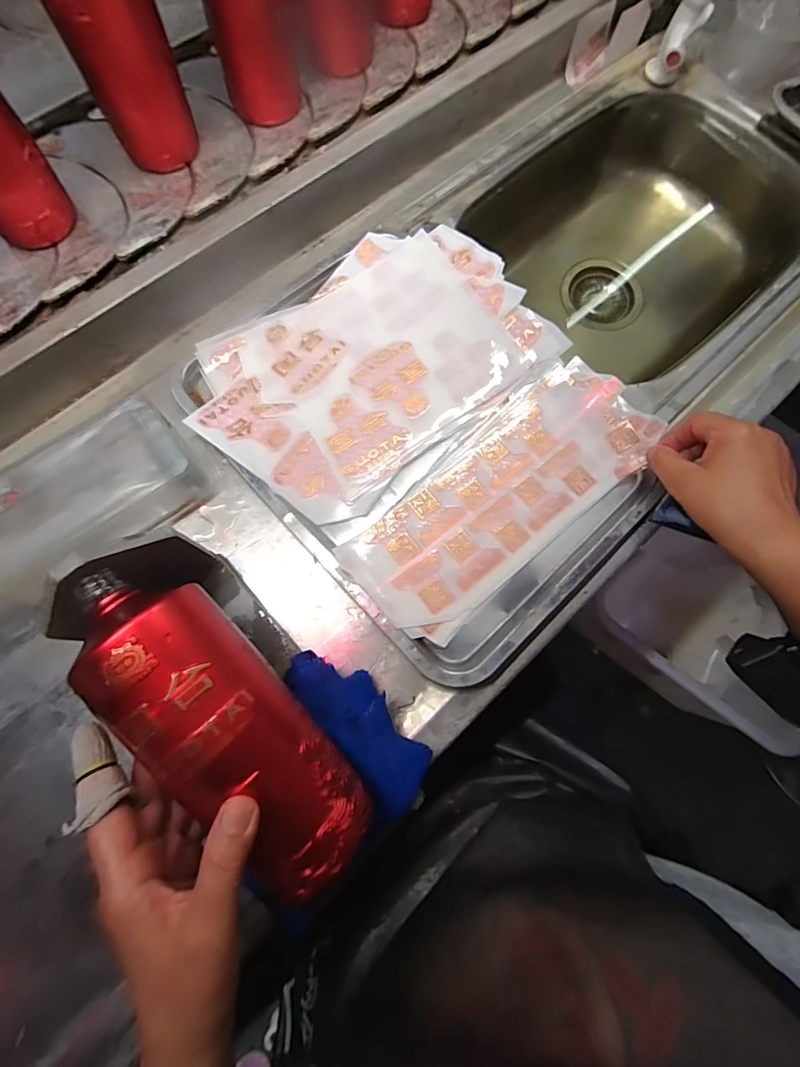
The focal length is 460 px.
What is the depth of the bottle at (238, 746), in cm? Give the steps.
Edges: (81, 582), (344, 870)
Actual size ≈ 22.2 cm
Apparent size = sqrt((344 - 81)^2 + (870 - 582)^2) = 390 px
Depth = focal length * actual size / apparent size = 460 * 22.2 / 390 = 26.2 cm
